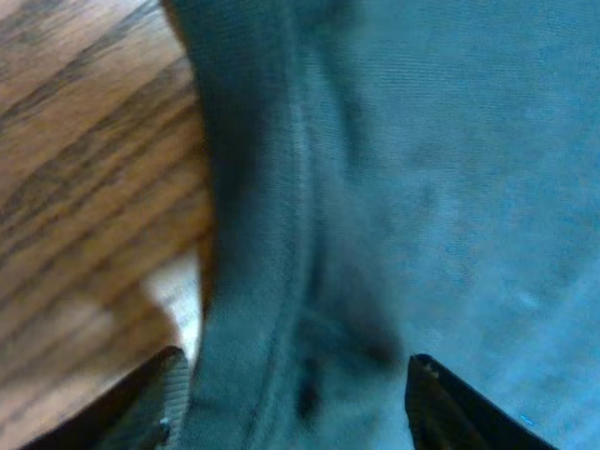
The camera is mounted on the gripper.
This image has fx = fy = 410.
[request] Sideways adjustment for the grey garment located at [453, 138]? Answer in a sentence.
[reply] Relative to the jaws, the side-to-side position of the grey garment located at [453, 138] is 0.039 m right.
[request] Estimate depth: the grey garment located at [453, 138]. Answer in a sentence.
[reply] The depth of the grey garment located at [453, 138] is 0.102 m.
